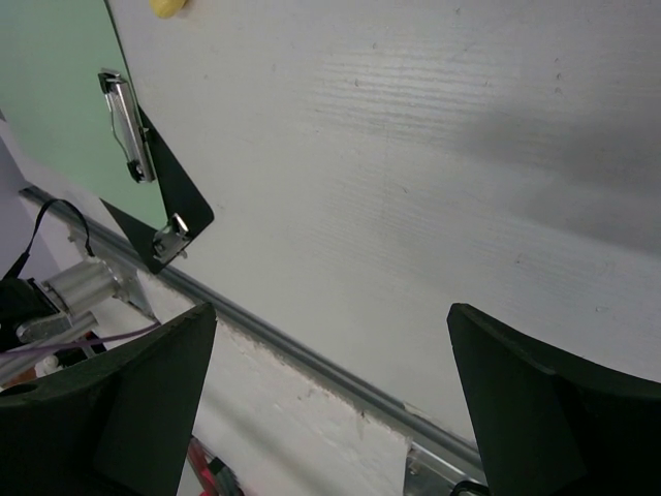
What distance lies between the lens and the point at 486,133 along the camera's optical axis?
16.7 centimetres

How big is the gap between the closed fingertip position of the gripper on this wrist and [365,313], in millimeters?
136

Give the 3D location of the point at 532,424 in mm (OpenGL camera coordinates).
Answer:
(42, -37, -87)

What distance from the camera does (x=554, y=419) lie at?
0.078 m

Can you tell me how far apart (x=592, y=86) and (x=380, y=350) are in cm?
20.9

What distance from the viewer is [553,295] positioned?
7.32 inches

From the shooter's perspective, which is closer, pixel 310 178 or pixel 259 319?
pixel 310 178

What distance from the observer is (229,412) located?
1.981 ft

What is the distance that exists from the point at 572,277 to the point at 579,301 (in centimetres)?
1.2

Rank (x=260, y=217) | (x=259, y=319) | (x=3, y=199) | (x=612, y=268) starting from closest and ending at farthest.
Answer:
1. (x=612, y=268)
2. (x=260, y=217)
3. (x=259, y=319)
4. (x=3, y=199)

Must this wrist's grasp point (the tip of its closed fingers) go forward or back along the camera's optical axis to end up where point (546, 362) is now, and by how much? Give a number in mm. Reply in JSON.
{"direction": "back", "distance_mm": 61}

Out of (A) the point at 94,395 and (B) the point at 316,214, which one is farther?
(B) the point at 316,214

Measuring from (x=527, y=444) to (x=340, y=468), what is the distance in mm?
403

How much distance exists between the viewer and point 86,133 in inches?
16.00

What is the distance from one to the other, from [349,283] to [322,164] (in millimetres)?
84

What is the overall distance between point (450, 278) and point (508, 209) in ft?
0.177

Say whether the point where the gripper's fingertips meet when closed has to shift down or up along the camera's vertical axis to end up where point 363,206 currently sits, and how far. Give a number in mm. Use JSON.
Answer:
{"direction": "up", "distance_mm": 49}

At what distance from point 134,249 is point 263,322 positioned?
224 millimetres

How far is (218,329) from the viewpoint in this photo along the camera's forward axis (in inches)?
17.93

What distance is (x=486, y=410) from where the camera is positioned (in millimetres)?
113

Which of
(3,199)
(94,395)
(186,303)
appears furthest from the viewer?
(3,199)

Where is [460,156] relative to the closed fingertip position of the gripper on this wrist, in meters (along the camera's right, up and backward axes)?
(0.057, 0.065, -0.031)

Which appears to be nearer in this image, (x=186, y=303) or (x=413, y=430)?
(x=413, y=430)

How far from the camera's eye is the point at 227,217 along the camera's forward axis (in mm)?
331

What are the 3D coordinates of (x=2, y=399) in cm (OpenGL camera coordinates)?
(-5.6, -2.5, -6.7)

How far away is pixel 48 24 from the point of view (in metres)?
0.339

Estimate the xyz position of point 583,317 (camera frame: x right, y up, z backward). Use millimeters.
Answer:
(112, -30, -182)
